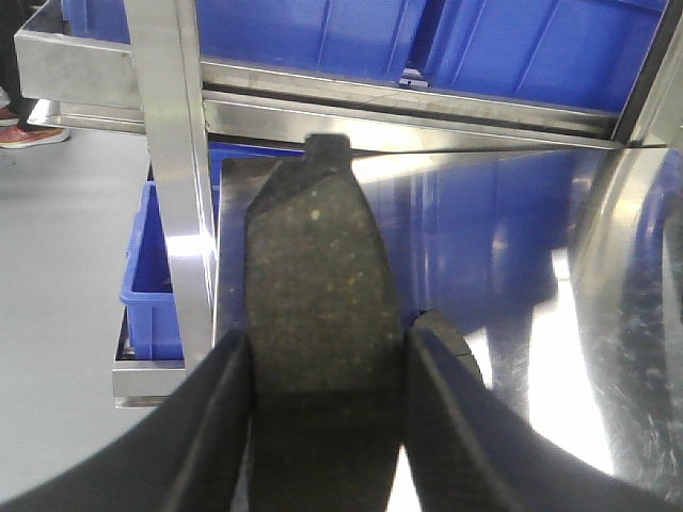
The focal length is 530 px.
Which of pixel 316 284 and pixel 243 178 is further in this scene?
pixel 243 178

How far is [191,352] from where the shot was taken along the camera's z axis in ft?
2.62

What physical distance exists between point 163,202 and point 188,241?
6.7 centimetres

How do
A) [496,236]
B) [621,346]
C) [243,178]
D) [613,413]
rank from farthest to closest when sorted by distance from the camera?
[243,178] > [496,236] > [621,346] > [613,413]

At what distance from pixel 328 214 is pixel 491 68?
0.69 metres

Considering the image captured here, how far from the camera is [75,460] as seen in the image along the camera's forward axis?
1137mm

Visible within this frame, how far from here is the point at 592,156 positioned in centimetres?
68.3

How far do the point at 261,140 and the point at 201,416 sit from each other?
583 mm

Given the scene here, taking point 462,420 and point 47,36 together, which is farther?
point 47,36

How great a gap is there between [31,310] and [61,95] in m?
1.11

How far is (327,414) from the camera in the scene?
0.355 feet

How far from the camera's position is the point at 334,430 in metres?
0.11

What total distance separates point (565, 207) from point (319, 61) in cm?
36.7

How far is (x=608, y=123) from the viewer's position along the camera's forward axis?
0.74 m

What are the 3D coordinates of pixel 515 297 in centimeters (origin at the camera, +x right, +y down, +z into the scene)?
(16.1, 5.4, 45.2)

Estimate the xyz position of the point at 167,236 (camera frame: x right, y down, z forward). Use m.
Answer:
(-0.202, 0.003, 0.662)

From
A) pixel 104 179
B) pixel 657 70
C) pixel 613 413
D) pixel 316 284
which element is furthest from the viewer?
pixel 104 179

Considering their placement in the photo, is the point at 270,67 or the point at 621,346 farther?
the point at 270,67

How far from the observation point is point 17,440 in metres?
1.18

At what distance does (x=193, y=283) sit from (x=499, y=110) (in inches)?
18.63

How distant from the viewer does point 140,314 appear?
33.73 inches

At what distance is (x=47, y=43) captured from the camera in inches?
21.86

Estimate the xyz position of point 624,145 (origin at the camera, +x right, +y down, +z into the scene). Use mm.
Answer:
(405, -120, 721)
